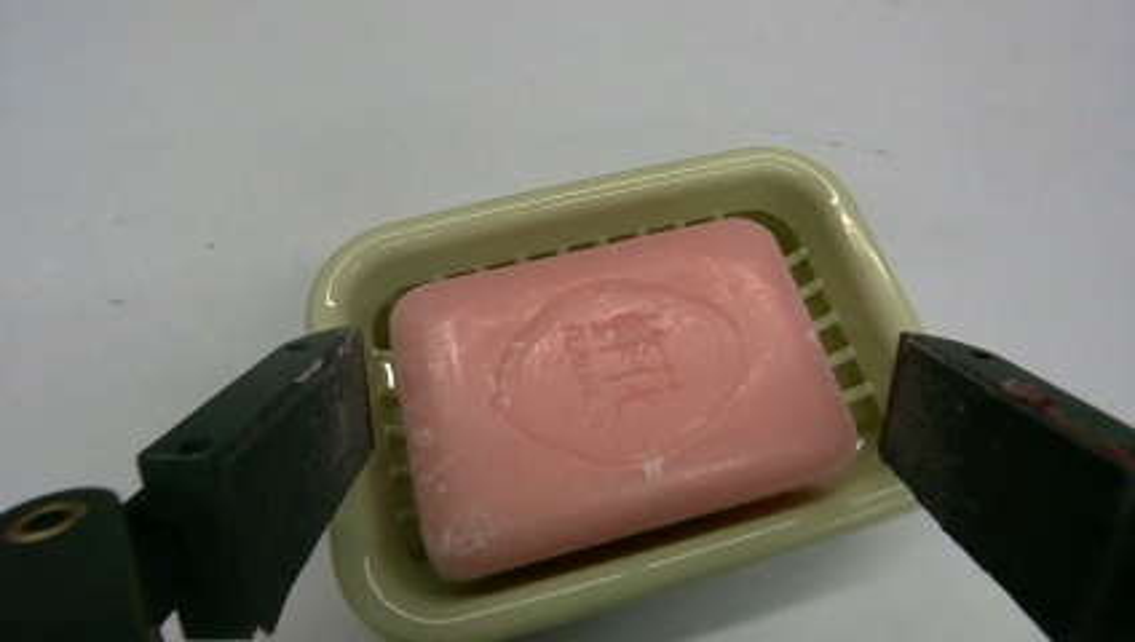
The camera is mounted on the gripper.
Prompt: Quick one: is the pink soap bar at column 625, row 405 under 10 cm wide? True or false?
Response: true

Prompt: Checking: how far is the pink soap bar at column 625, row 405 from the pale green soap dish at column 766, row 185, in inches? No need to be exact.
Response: 3 in

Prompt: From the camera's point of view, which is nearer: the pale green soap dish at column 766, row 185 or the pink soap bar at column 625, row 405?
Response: the pink soap bar

